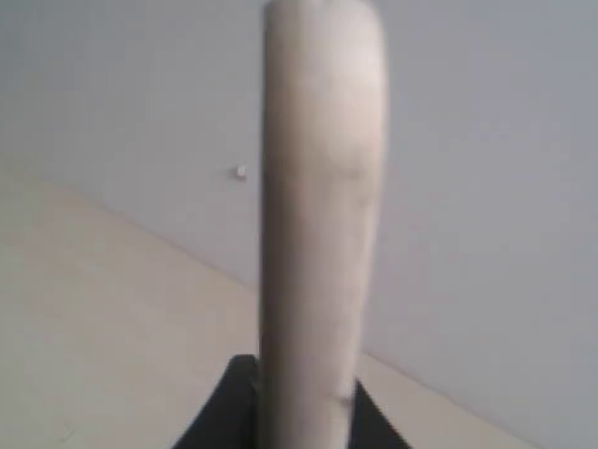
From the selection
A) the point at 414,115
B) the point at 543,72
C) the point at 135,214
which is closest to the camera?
the point at 543,72

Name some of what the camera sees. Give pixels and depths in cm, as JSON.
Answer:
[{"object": "wooden handle", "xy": [319, 240], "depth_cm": 6.8}]

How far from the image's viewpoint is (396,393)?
0.596m

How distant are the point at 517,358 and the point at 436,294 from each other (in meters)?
0.087

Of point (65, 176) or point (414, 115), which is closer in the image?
point (414, 115)

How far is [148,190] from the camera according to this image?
752mm

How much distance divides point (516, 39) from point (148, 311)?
1.341ft

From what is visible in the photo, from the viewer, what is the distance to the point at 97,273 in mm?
653

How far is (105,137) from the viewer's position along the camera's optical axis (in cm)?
76.7

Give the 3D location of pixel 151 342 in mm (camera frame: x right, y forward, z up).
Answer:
(-136, 570, -108)

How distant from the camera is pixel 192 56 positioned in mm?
660

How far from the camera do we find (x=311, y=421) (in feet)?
0.252

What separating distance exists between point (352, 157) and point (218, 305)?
606 millimetres

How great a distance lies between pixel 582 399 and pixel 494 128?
0.238 metres

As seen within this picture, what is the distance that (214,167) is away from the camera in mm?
685

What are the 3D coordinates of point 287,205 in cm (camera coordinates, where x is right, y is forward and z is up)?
(-0.1, 6.7, 0.2)

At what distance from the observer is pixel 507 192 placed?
518 mm

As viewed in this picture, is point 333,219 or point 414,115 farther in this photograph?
point 414,115
